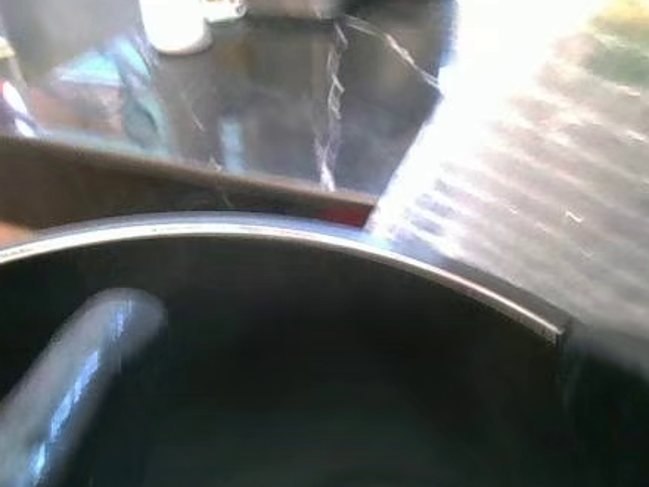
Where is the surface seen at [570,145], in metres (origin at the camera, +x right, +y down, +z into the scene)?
(0.061, -0.024, 0.150)

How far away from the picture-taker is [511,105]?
0.157m

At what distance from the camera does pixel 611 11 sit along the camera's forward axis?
0.129 meters

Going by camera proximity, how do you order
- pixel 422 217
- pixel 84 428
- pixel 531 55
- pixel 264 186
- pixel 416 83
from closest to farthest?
pixel 84 428, pixel 531 55, pixel 422 217, pixel 264 186, pixel 416 83

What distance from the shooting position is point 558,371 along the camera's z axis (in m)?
0.106

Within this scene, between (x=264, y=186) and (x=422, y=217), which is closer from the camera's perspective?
(x=422, y=217)

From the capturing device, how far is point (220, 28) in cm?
63.1

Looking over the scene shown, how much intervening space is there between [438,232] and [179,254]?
83 mm

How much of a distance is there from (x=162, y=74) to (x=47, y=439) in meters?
0.533

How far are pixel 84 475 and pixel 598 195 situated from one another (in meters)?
0.131

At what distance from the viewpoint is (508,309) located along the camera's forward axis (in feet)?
0.445

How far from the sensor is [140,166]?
1.349 feet

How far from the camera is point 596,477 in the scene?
0.291 feet

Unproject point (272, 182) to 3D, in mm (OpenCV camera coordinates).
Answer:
(-32, -37, 371)

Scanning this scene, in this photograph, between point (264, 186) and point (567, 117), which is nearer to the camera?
point (567, 117)

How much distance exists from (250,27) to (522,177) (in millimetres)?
525

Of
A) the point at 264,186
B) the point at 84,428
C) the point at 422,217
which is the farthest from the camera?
the point at 264,186

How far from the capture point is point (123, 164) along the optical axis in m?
0.417

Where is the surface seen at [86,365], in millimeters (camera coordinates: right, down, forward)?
(-29, 15, 72)

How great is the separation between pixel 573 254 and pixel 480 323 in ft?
0.112

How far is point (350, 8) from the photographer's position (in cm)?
65.3

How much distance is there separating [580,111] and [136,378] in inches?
4.65
